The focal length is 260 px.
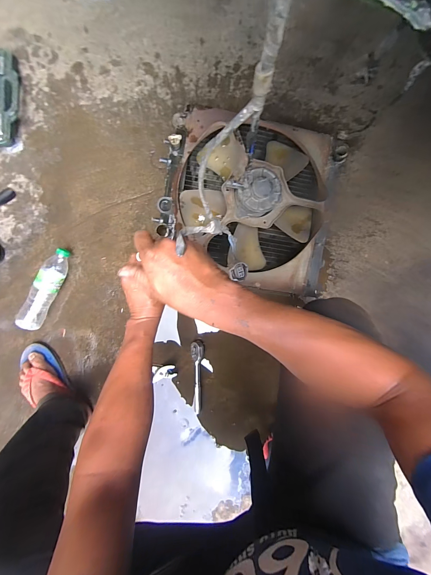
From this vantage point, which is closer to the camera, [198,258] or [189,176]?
[198,258]

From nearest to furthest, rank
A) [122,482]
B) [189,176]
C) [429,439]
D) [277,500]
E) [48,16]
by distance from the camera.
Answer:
[429,439], [122,482], [277,500], [189,176], [48,16]

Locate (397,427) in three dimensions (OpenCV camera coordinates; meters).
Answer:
(0.170, 0.131, 0.245)

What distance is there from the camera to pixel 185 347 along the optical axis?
0.70m

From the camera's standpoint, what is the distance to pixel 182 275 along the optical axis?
302 mm

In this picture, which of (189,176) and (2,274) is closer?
(189,176)

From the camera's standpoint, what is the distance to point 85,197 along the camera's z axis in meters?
0.68

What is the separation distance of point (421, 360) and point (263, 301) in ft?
2.00

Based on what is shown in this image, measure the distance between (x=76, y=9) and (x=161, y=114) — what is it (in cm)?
33.6

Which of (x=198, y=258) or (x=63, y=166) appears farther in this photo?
(x=63, y=166)

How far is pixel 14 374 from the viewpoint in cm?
71.7

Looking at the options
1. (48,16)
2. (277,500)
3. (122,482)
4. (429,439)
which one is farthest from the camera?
(48,16)

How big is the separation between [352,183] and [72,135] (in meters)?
0.73

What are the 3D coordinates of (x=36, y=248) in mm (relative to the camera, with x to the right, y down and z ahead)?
(-477, -105, 699)

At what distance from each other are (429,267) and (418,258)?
0.04m

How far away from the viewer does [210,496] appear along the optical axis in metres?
0.72

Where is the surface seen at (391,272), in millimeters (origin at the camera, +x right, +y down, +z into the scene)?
(449, -38, 667)

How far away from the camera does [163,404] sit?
70.5 cm

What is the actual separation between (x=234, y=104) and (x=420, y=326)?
73.5cm

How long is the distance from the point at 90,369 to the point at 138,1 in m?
0.95

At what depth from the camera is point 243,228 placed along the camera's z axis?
19.65 inches

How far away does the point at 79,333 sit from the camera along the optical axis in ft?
2.30

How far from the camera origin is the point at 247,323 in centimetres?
29.9
